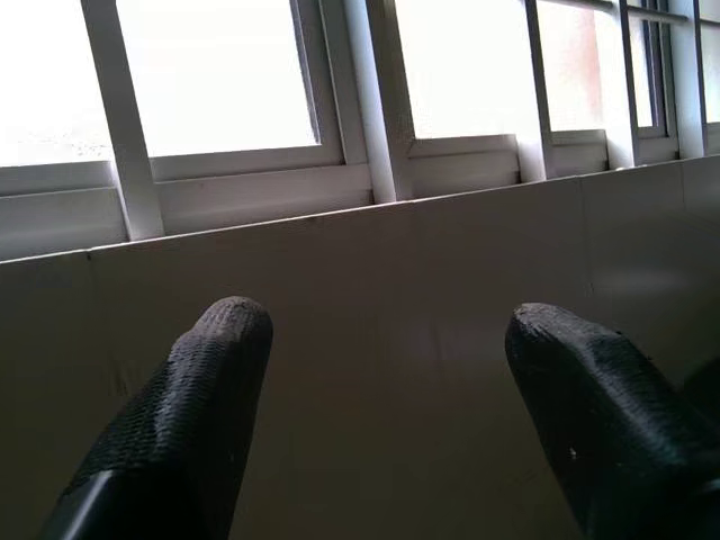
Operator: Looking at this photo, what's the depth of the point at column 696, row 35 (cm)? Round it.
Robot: About 68 centimeters
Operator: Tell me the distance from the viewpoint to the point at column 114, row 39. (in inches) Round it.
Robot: About 10 inches
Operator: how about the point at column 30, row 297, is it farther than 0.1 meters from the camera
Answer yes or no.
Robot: Yes
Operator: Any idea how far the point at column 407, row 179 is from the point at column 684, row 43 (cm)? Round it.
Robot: About 60 centimeters
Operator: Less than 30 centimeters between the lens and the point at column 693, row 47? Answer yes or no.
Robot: No
